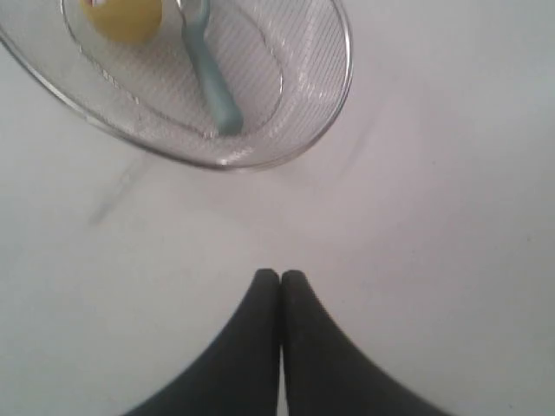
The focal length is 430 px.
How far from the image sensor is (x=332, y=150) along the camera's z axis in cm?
39.6

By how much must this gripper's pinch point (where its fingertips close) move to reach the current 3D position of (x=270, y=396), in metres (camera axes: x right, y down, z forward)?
(-0.003, 0.006, -0.037)

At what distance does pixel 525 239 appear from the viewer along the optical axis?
40.9 cm

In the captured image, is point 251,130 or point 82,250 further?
point 251,130

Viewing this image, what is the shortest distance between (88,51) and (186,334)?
0.837 ft

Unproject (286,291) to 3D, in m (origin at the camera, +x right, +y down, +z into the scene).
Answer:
(0.002, 0.024, 0.102)

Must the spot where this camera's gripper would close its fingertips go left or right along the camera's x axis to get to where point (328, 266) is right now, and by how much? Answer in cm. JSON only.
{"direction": "right", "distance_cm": 4.4}

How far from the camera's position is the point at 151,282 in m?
0.350

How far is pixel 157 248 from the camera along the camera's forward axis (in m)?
0.356

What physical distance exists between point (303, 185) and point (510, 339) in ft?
0.755

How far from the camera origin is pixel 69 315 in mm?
335

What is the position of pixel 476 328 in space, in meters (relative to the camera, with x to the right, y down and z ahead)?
(0.178, 0.123, 0.383)

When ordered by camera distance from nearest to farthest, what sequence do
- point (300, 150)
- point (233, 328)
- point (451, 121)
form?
point (233, 328), point (300, 150), point (451, 121)

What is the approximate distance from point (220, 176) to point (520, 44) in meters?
0.341

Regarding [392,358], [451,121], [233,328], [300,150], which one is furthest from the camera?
[451,121]

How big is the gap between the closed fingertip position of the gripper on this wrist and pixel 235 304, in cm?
24.7

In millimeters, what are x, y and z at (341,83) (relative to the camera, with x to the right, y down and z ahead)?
(52, -85, 342)

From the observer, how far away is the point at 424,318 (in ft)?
1.239

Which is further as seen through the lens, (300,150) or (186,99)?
(186,99)

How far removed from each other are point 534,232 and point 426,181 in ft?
0.381

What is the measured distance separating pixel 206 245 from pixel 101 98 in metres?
0.154

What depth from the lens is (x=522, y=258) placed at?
15.91 inches

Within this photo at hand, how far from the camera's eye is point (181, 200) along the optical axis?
0.367m

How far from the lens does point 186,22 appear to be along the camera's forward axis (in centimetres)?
39.4

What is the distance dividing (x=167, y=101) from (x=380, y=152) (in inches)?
7.87

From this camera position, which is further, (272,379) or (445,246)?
(445,246)

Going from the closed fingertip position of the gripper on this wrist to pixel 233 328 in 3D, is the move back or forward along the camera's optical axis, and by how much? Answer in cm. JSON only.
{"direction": "back", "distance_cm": 3.3}
